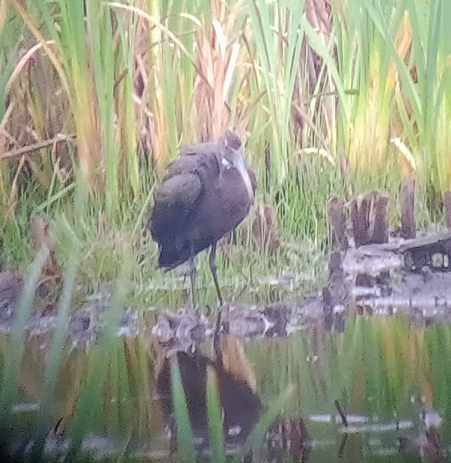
1. I'm about to grab the glossy ibis at (201,202). How wide is it? (in metres) Format: JSON
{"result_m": 0.20}
2. Estimate depth: the glossy ibis at (201,202). (in metres) Format: JSON
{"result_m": 1.76}
